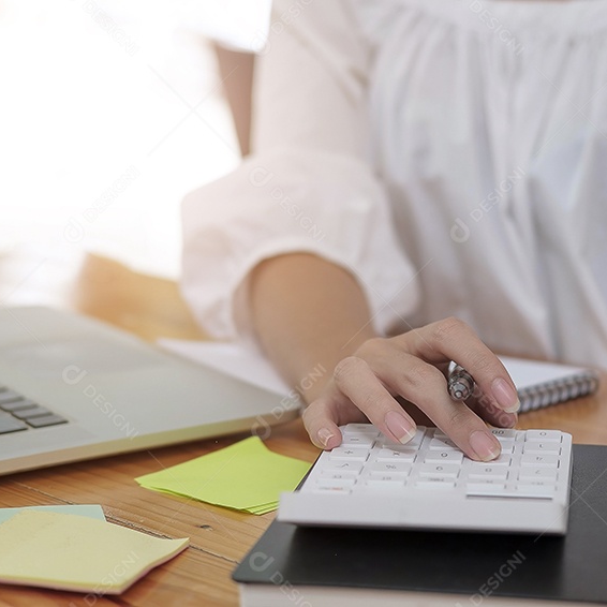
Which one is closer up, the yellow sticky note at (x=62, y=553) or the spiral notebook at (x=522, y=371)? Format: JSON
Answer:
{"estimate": "yellow sticky note"}
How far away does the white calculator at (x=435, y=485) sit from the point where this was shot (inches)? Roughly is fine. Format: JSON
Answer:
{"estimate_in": 23}
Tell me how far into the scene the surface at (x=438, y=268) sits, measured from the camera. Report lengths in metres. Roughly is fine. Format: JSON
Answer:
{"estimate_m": 1.05}
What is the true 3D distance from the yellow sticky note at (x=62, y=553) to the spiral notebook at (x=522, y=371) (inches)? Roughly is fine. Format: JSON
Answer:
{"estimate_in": 12}
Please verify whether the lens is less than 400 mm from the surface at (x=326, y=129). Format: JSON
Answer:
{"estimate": false}
